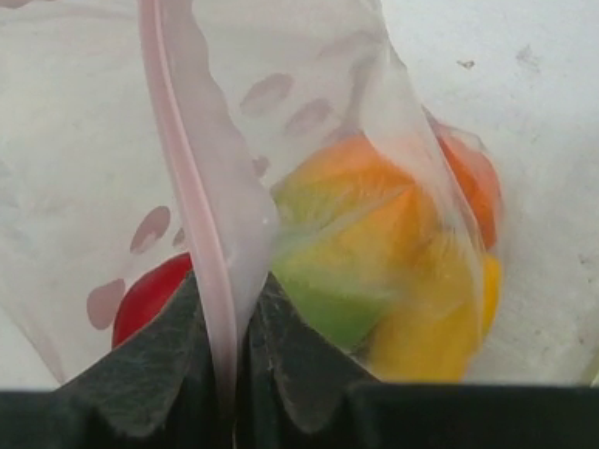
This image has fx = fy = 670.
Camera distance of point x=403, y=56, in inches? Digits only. 18.3
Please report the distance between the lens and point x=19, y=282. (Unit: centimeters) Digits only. 46.4
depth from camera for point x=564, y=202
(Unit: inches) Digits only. 16.8
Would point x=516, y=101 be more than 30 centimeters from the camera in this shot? yes
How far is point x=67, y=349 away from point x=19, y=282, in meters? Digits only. 0.061
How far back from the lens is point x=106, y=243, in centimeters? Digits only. 44.8
